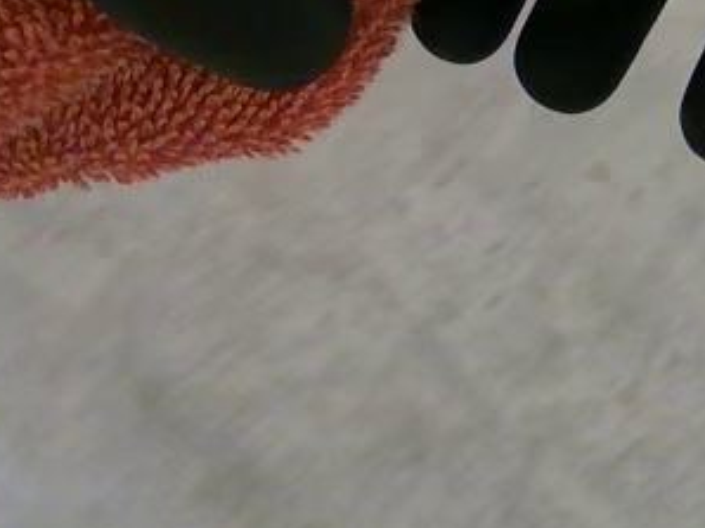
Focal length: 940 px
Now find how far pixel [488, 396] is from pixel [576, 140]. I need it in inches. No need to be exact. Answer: 6
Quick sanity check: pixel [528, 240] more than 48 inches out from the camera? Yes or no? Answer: no
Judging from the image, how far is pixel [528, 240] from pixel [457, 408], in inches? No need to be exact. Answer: 4
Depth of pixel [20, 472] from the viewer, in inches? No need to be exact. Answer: 23
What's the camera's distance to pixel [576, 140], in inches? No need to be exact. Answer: 22
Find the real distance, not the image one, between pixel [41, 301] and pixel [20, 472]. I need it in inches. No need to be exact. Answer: 4
